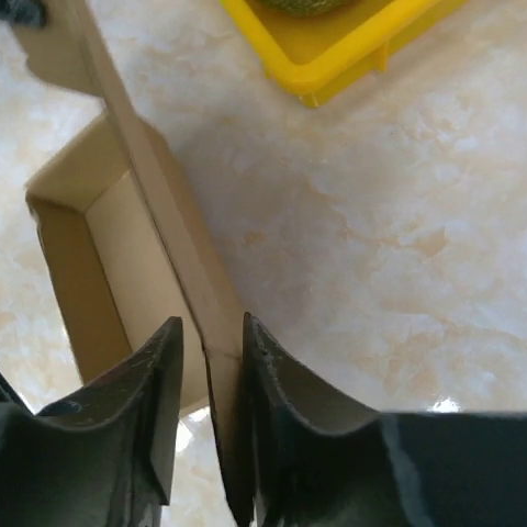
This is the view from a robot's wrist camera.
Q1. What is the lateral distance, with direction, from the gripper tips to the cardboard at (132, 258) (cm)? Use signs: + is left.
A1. 6.2

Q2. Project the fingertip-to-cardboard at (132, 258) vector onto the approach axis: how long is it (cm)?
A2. 12.5

